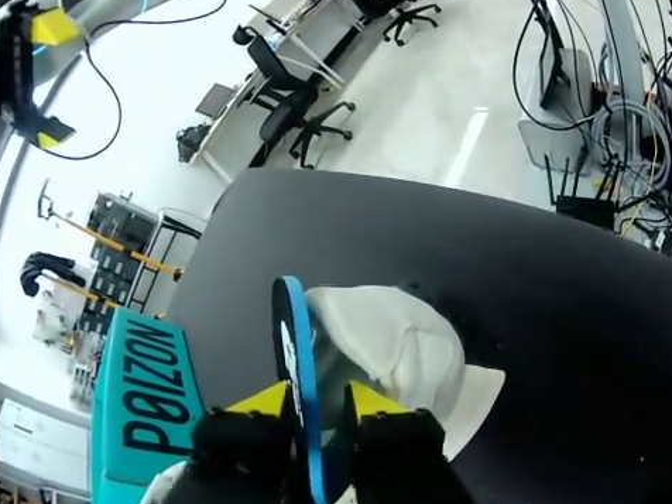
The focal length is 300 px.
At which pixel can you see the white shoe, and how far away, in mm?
(400, 349), 109 mm

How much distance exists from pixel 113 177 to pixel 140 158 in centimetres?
34.3

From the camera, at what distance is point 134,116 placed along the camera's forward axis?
2.294 metres

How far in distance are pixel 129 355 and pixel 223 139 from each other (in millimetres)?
2944

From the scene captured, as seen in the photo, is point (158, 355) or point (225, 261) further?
point (225, 261)

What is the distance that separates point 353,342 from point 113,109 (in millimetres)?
3385

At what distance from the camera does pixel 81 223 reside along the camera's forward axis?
87.98 inches

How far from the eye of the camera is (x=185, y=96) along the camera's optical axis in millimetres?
2522

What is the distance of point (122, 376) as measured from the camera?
0.319m

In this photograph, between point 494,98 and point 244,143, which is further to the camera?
point 244,143

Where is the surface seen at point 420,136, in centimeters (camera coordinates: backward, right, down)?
(-154.3, 47.6, -65.4)

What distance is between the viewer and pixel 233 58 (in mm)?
2629

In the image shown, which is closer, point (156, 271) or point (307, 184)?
point (307, 184)

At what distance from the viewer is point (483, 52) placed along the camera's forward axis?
1.456 m

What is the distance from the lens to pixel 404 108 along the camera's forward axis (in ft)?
5.823

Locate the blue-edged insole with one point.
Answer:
[297, 349]

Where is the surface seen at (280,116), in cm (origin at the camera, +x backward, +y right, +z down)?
(-202.2, -39.3, -101.3)

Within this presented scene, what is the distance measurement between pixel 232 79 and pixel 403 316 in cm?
341.2

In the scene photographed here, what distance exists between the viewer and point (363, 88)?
2322mm
